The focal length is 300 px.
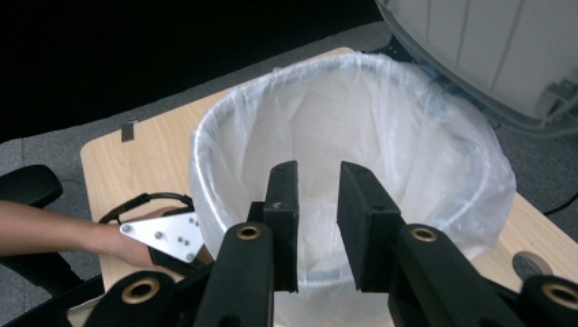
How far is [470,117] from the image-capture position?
0.741 feet

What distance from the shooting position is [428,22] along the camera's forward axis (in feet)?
0.739

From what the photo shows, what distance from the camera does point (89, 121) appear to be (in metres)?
1.210

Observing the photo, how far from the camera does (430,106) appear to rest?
248mm

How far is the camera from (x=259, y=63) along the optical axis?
1.478 metres

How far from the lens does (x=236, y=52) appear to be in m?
1.337

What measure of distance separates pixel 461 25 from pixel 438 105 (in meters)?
0.064

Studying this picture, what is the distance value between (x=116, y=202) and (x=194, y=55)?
0.925 meters

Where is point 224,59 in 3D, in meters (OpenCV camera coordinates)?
(-0.290, -0.469, 1.330)

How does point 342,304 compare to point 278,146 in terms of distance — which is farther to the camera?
point 278,146

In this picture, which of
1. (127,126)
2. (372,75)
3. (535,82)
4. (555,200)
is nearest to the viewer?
(535,82)

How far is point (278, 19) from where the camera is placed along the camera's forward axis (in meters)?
1.328

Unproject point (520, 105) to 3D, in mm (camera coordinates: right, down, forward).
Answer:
(148, -37, 188)

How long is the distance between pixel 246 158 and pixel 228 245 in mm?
217

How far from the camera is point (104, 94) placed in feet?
3.780

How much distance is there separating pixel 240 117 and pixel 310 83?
0.078m

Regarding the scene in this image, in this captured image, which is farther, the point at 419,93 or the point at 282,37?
the point at 282,37

